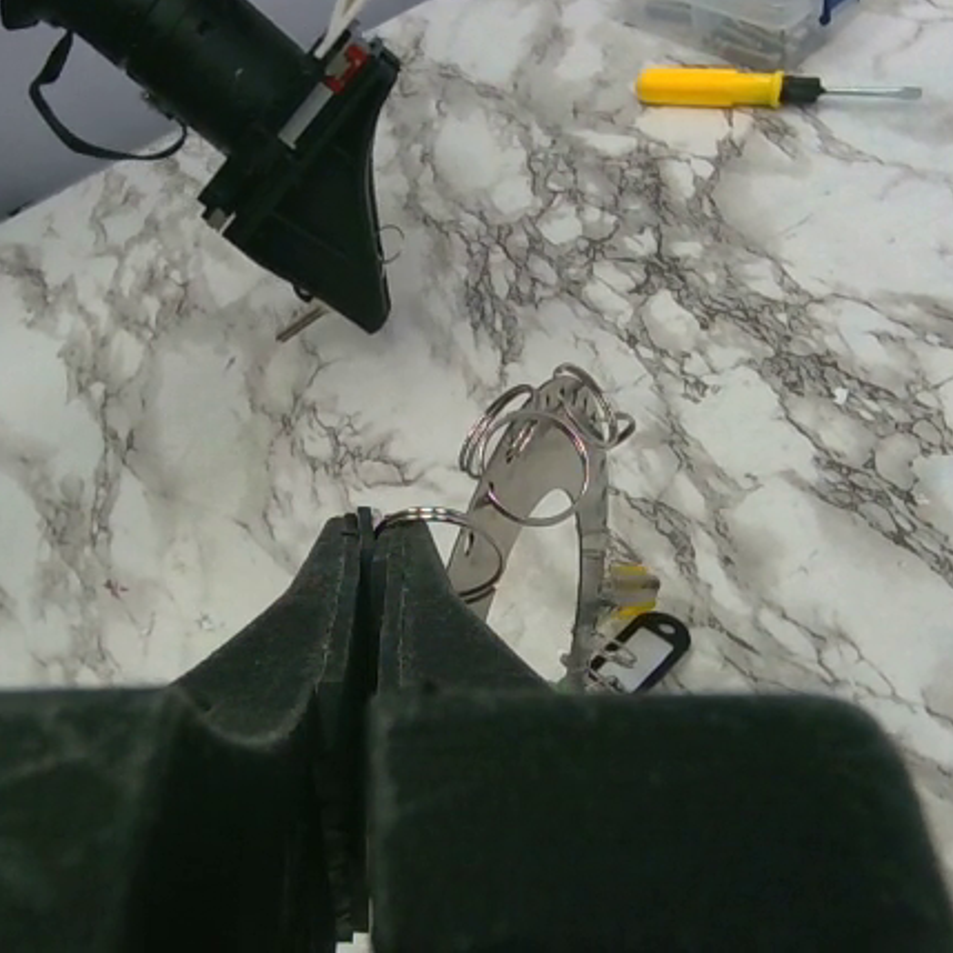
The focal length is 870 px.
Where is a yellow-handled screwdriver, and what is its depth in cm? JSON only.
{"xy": [714, 87], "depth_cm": 48.1}
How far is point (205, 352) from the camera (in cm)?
49.1
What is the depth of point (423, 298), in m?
0.465
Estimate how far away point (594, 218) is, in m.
0.464
